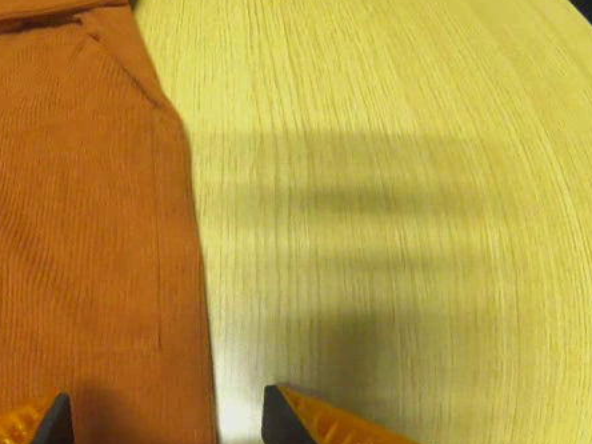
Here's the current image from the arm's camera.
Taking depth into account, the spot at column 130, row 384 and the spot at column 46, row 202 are 4.3 inches apart.
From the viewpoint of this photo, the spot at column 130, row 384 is 5.9 inches away.
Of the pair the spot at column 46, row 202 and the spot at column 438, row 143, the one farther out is the spot at column 438, row 143.
